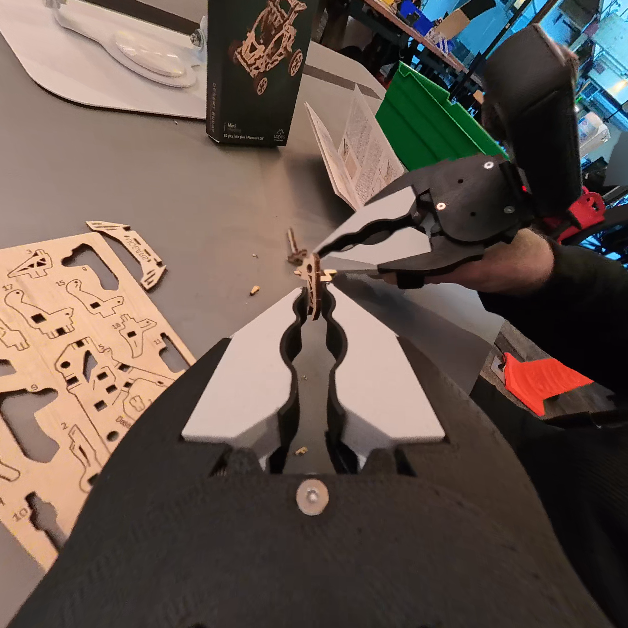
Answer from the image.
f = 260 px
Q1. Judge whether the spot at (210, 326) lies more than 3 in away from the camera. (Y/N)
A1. Y

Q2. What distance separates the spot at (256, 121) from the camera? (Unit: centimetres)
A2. I'd say 27.3 cm.

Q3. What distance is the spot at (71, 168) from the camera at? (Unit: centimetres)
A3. Its depth is about 18.1 cm.

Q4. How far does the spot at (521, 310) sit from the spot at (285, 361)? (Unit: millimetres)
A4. They're about 286 mm apart.

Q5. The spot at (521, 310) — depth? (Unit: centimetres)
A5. The depth is 26.7 cm.

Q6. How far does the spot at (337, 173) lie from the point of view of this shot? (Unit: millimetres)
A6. Estimated at 289 mm.

